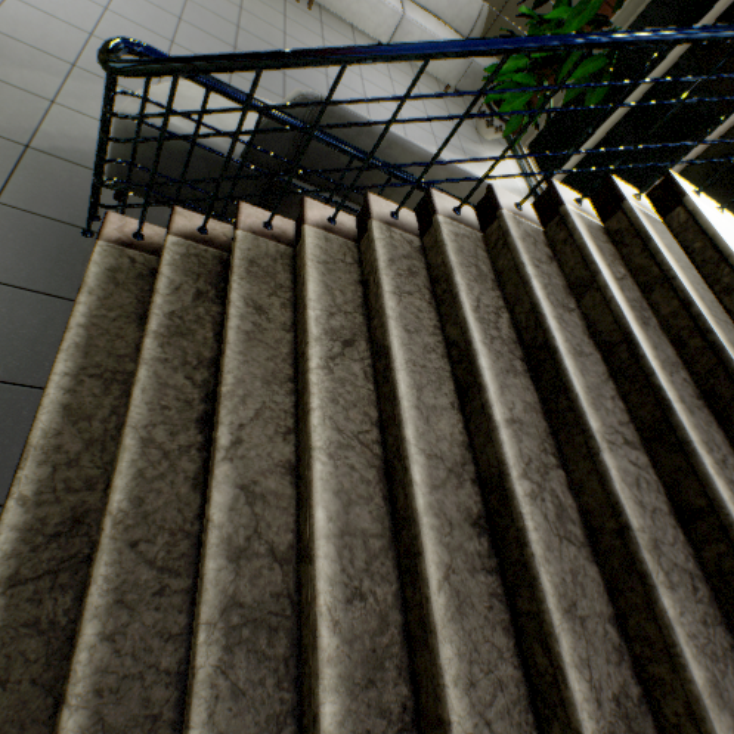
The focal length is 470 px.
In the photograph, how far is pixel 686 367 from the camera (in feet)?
6.67

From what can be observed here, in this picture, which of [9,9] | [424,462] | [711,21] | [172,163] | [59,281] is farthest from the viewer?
[711,21]

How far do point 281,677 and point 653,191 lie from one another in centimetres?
298

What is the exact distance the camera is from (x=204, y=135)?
208cm

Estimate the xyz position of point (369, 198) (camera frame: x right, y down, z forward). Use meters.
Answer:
(0.02, -0.90, 2.51)

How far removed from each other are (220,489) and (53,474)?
0.63 m

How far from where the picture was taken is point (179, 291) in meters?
2.22

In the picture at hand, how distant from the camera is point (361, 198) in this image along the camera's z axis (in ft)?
9.43

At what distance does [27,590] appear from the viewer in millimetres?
1523

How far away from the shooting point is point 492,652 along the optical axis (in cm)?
141

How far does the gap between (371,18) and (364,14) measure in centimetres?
11

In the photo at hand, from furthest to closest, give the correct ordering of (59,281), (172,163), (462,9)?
(462,9) > (172,163) > (59,281)

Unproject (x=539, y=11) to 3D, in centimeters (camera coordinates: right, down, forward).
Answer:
(265, -545, 708)

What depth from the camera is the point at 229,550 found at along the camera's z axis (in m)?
1.54

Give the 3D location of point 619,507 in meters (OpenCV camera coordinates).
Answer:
(0.84, 0.46, 1.55)

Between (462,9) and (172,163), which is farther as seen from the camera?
(462,9)

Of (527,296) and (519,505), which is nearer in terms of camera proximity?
(519,505)

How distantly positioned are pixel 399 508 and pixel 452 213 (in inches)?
63.0

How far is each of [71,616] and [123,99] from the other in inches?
129

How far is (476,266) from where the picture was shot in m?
2.31

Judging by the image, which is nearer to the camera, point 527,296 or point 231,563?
point 231,563

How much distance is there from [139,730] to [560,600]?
1.25 meters

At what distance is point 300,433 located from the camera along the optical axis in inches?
74.1
